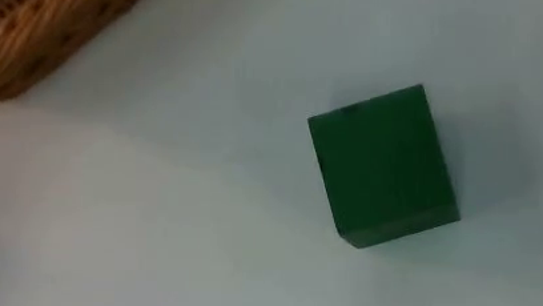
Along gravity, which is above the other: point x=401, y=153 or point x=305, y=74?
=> Point x=401, y=153.
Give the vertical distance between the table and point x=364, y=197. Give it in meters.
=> 0.050 meters.
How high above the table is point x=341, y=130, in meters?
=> 0.050 meters.
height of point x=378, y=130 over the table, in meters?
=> 0.050 meters.
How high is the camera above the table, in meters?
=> 0.364 meters.
